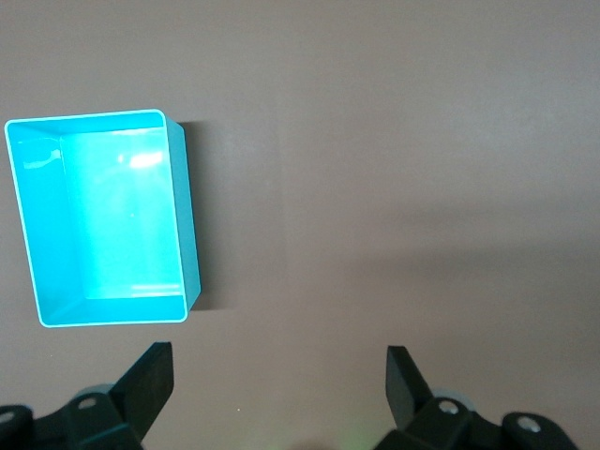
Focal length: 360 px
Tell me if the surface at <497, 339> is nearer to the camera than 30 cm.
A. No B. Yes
A
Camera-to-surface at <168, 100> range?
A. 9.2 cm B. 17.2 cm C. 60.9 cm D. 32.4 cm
C
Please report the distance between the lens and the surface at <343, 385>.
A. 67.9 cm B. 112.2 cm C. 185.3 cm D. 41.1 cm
A
